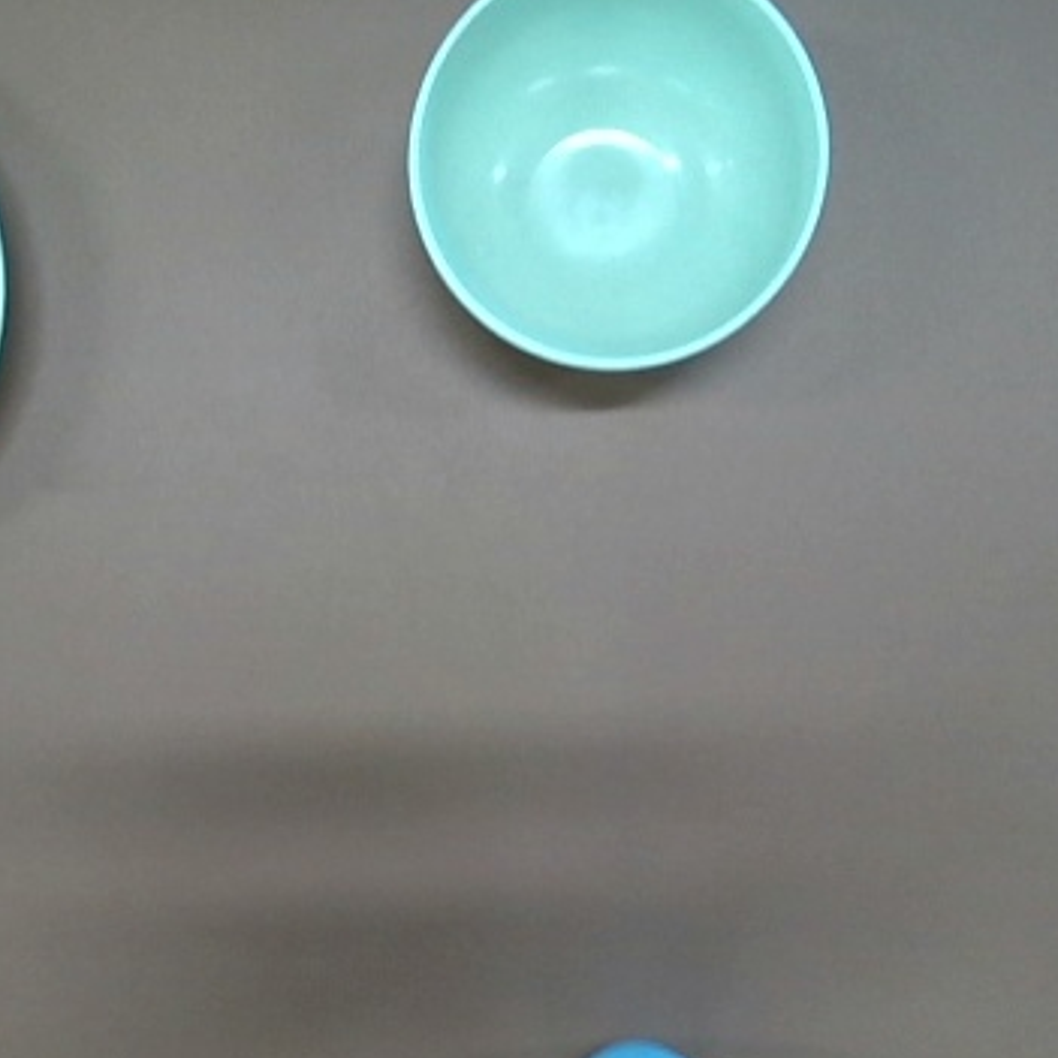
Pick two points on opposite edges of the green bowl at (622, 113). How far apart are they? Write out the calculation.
True size ≈ 13.5 cm
Opposite edges: (411, 156), (827, 156)
Size in the image = 827 - 411 = 416 px
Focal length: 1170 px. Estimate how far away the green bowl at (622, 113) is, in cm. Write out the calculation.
Depth = focal length · true size / size in the image = 1170 · 13.5 / 416 = 38.0 cm
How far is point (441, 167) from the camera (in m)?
0.400
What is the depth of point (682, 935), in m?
0.455
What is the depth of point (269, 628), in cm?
44.6
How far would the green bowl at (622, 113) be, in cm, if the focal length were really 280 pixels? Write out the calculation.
Depth = focal length · true size / size in the image = 280 · 13.5 / 416 = 9.1 cm
